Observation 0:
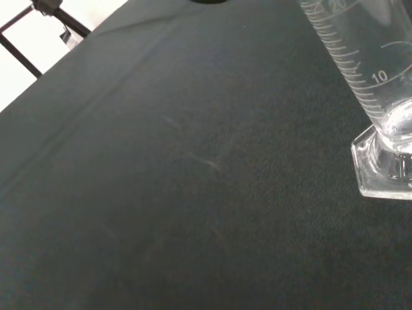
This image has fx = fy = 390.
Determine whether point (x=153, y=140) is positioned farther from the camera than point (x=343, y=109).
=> yep
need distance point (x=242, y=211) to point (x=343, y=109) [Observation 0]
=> 9.6 cm
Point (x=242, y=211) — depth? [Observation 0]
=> 23.6 cm
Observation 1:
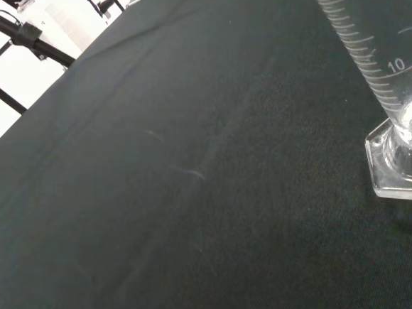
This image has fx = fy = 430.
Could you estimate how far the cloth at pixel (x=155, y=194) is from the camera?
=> 26.7 cm
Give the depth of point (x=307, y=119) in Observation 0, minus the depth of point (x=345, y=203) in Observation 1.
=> 9.3 cm
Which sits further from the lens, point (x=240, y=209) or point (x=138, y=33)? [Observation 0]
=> point (x=138, y=33)
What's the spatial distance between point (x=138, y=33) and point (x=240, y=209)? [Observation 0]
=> 42.6 cm
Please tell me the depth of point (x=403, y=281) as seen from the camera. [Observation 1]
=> 13.9 cm
